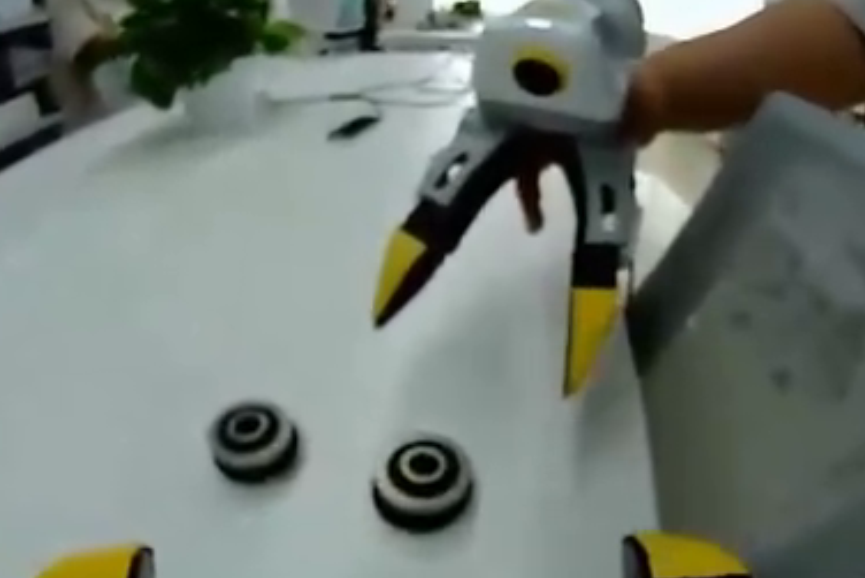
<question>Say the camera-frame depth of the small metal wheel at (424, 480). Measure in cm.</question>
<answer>The camera is 19.6 centimeters from the small metal wheel at (424, 480).</answer>
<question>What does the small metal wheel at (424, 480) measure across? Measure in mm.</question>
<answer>42 millimeters or so.</answer>
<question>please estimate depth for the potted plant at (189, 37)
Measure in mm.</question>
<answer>That's 669 millimeters.</answer>
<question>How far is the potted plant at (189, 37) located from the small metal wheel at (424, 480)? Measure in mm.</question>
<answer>Looks like 793 millimeters.</answer>
